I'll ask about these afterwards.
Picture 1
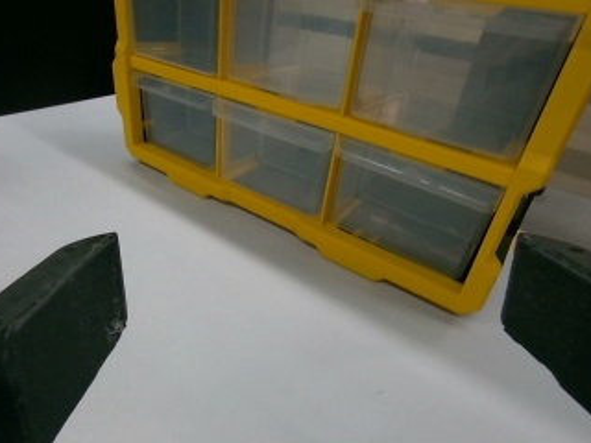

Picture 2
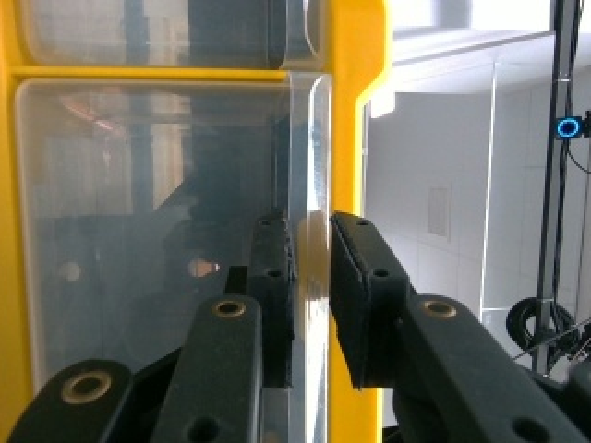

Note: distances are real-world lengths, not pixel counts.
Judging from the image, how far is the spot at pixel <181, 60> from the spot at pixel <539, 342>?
Just about 183.6 centimeters.
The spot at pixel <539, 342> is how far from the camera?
157.4 centimeters from the camera.
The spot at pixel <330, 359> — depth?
Estimated at 9.5 centimeters.
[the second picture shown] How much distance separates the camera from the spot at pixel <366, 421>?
I'd say 9.8 centimeters.
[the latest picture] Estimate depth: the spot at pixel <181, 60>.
Around 9.2 centimeters.
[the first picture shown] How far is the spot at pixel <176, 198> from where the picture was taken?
About 40.3 centimeters.
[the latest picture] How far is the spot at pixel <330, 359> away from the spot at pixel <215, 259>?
Best guess: 3.8 centimeters.
